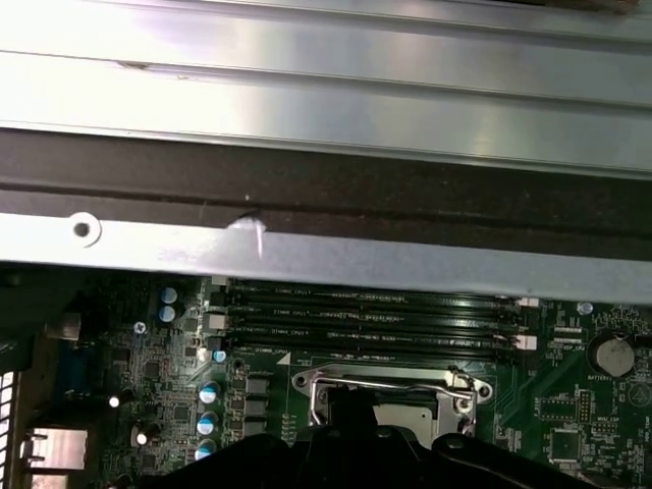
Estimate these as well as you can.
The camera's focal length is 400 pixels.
- Estimate the distance that separates pixel (x=324, y=259) and pixel (x=237, y=423). [centimeters] No need to be exact.
- 17 cm
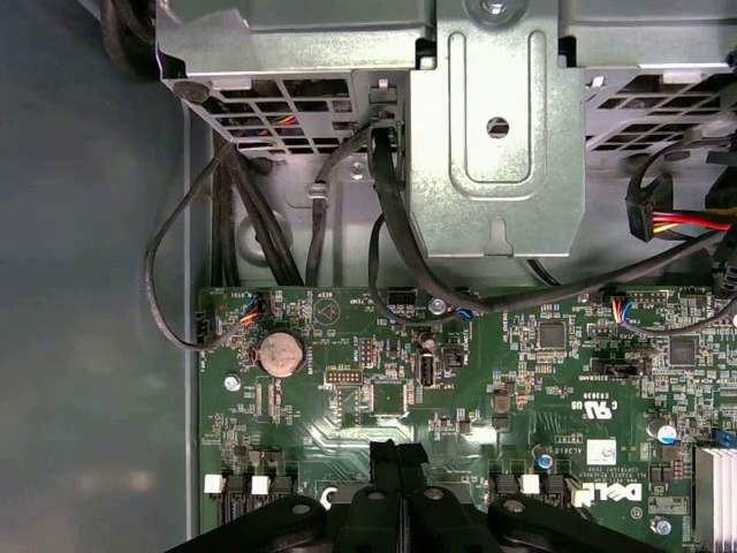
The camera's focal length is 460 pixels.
- Estimate the distance that separates pixel (x=312, y=385) and pixel (x=374, y=203). [centimeters] No need to be exact.
- 9 cm
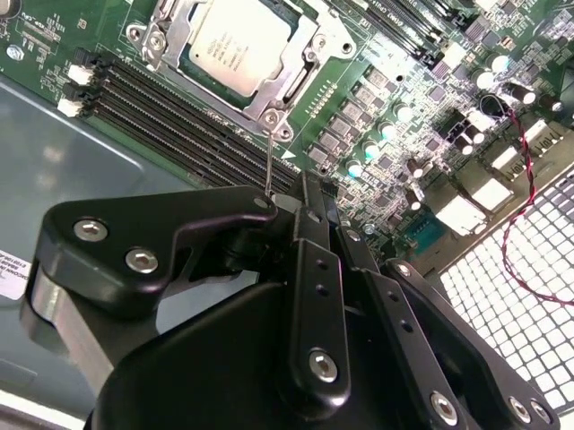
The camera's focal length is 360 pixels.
- Estimate the distance that separates pixel (x=34, y=66) and pixel (x=318, y=255). [centimeters] No need to be exact.
- 20 cm
